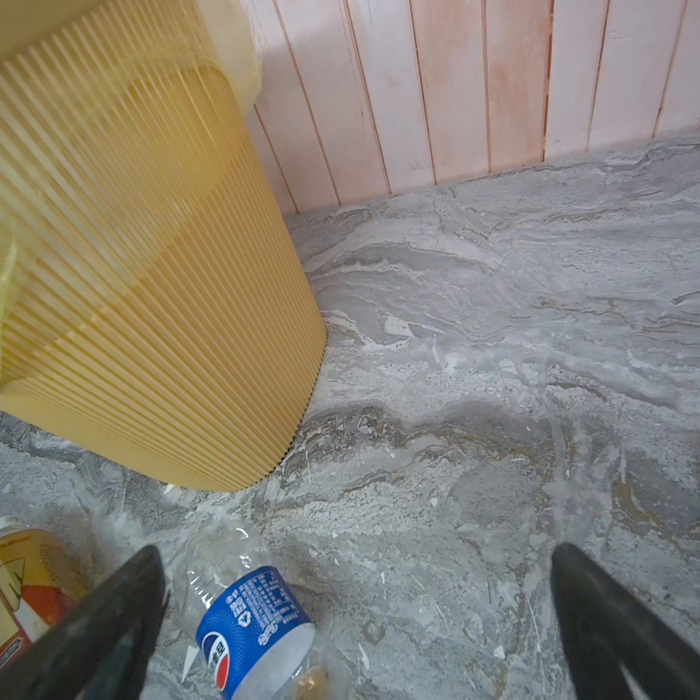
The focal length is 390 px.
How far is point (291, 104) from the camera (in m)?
0.498
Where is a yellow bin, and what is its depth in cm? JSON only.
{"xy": [69, 103], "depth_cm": 15.0}
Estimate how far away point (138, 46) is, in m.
0.171
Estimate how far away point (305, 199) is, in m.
0.591
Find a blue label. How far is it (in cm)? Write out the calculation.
Location: (256, 611)
Edge pixels: (216, 598), (267, 650)
Size in the image = √((267 − 216)² + (650 − 598)²) = 73 px
Actual size ≈ 4.0 cm
Depth = focal length × actual size ÷ size in the image = 390 × 4.0 ÷ 73 = 21.4 cm
